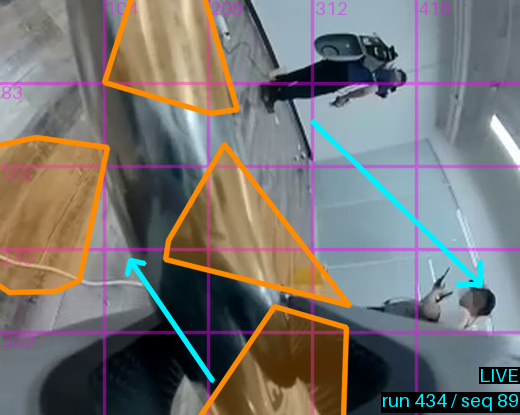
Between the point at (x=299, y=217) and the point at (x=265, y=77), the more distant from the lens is the point at (x=299, y=217).
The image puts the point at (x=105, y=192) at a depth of 0.66 m.
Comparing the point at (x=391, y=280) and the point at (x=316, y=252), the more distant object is the point at (x=316, y=252).
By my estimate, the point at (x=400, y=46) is 3.01 m from the camera.
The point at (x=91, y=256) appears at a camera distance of 0.60 m.
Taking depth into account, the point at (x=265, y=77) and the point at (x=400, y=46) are 2.19 m apart.
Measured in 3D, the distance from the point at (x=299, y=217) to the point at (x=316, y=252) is 1.10 m.
